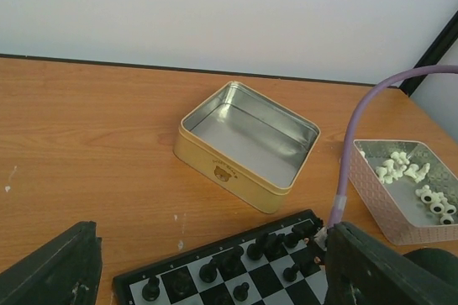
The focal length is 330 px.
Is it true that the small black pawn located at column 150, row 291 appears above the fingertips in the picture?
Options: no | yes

no

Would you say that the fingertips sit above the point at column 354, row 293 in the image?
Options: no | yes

yes

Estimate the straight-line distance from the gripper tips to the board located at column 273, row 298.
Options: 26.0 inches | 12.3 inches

12.3 inches

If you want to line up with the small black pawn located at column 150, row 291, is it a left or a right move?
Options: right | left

left

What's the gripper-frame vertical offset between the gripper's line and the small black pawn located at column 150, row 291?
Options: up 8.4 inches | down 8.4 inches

down 8.4 inches

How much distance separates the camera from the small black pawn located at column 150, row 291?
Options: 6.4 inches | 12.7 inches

12.7 inches

